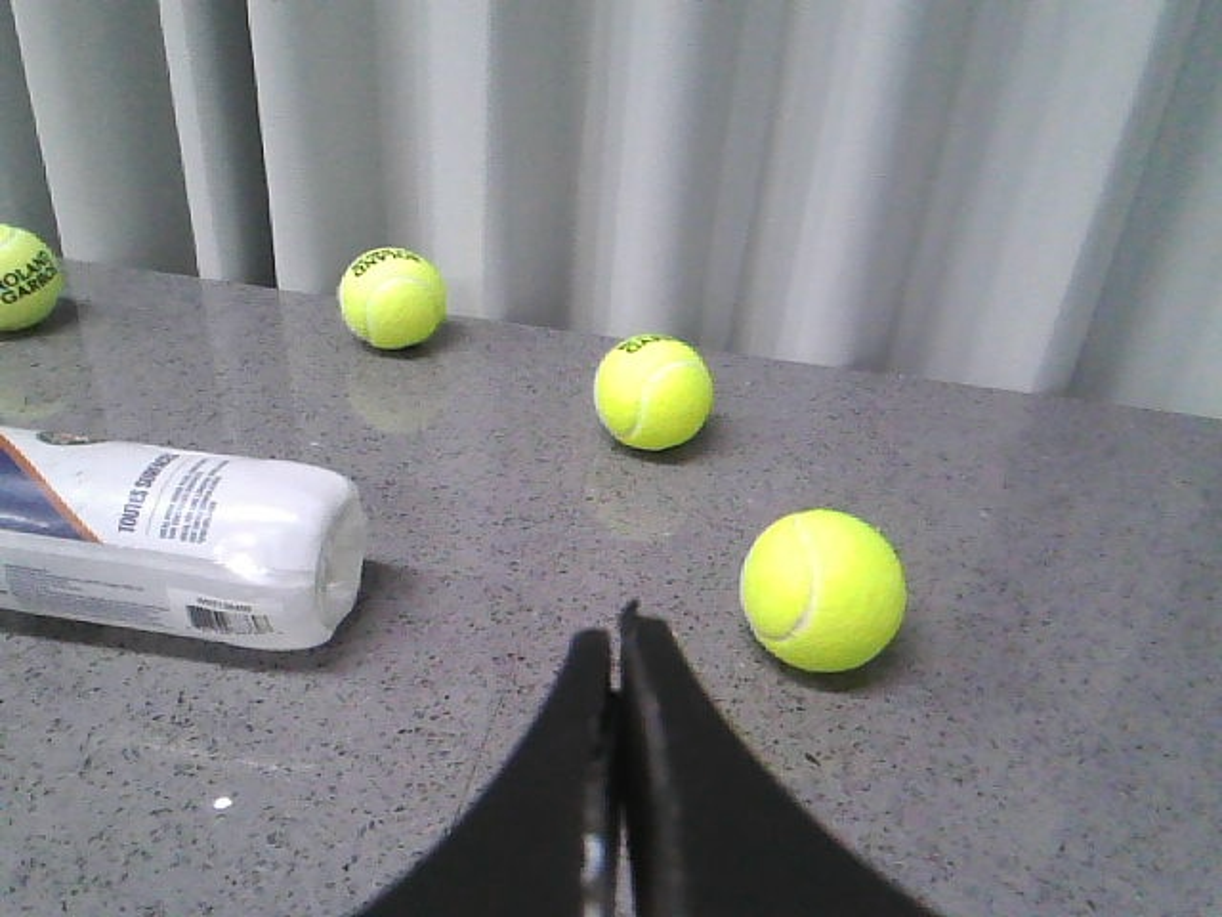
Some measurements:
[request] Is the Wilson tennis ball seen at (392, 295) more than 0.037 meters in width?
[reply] Yep.
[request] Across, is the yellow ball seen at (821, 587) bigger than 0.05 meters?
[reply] Yep.
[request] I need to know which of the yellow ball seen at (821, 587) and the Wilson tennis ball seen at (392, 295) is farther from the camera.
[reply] The Wilson tennis ball.
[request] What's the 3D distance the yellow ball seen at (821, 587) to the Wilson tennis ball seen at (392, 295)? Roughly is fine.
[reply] 0.35 meters.
